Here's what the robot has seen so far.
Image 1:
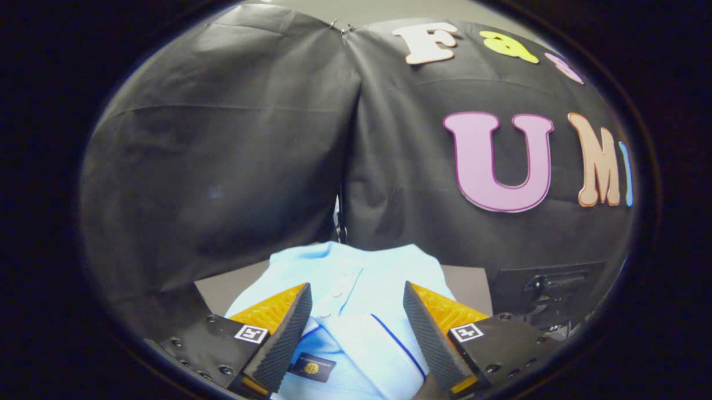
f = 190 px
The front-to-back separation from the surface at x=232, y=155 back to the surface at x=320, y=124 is 15.3 centimeters.
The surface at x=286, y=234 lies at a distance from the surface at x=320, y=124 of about 32.6 centimeters.
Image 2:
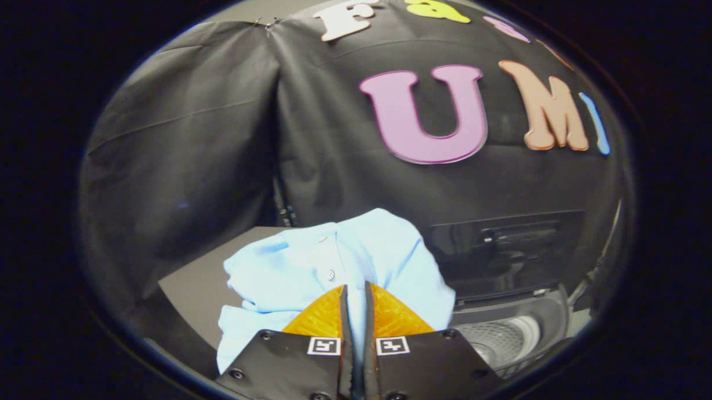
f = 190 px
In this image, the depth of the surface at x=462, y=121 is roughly 35.9 centimeters.
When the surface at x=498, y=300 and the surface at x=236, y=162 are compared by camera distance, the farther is the surface at x=236, y=162.
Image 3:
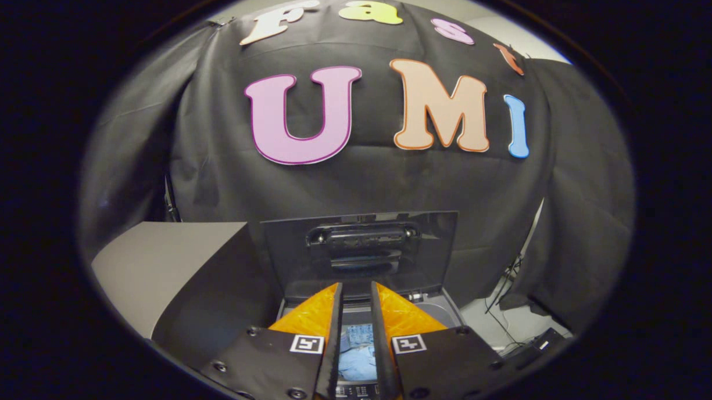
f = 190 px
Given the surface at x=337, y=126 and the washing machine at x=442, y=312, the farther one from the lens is the surface at x=337, y=126.
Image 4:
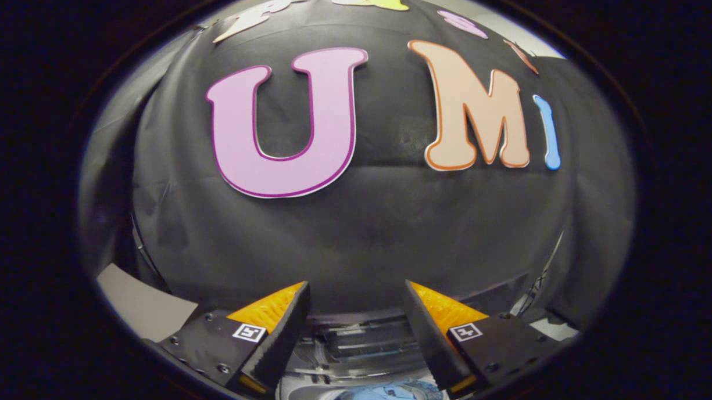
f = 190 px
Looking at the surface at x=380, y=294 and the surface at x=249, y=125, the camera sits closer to the surface at x=249, y=125.
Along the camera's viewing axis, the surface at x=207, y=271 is 34.0 centimeters out.
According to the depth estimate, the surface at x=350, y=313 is 37.5 centimeters from the camera.
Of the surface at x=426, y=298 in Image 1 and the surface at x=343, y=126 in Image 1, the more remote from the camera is the surface at x=343, y=126 in Image 1.
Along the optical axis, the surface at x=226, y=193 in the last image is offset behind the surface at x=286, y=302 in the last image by 19.7 centimeters.
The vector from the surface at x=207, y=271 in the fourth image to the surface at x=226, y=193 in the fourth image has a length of 26.2 centimeters.
